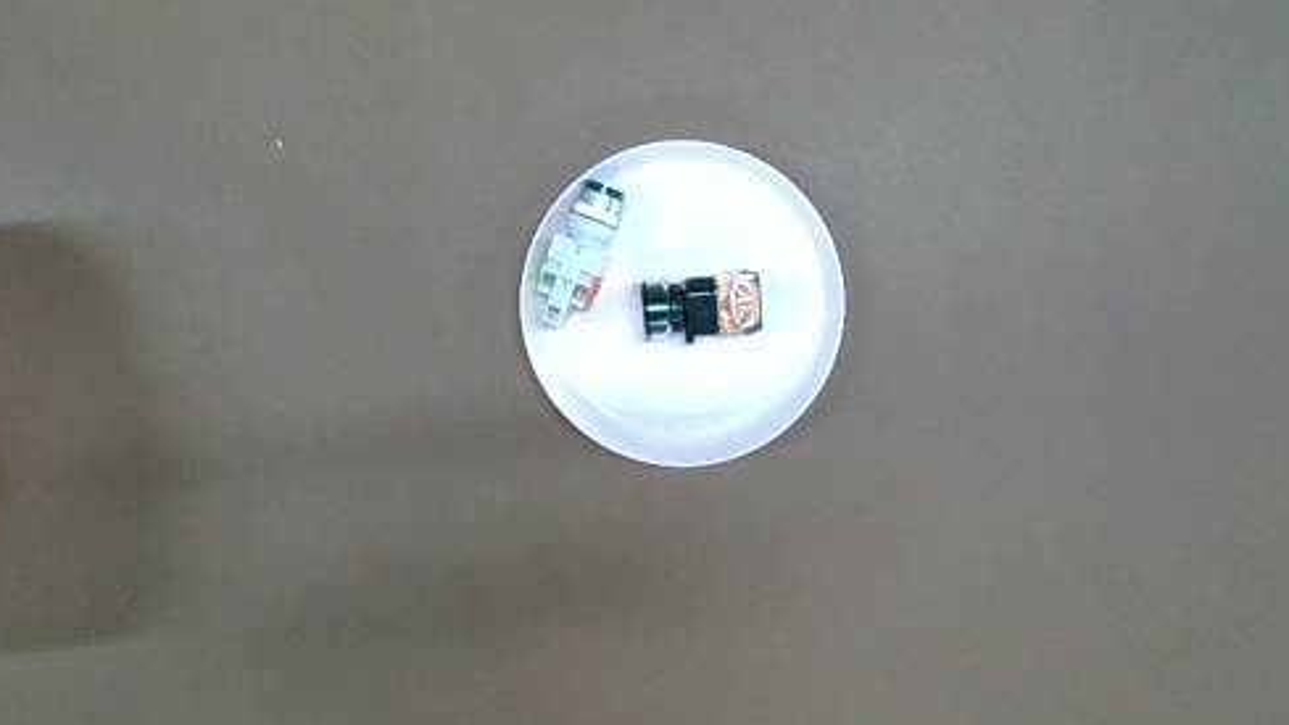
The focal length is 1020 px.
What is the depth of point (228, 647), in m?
0.626
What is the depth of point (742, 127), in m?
0.583
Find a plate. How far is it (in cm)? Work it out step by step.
Pixel: (713, 212)
Endpoints: (520, 303), (844, 303)
Apparent span = 844 - 520 = 324 px
True span ≈ 18.5 cm
Distance = focal length × true span / apparent span = 1020 × 18.5 / 324 = 58.2 cm
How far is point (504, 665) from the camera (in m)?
0.625
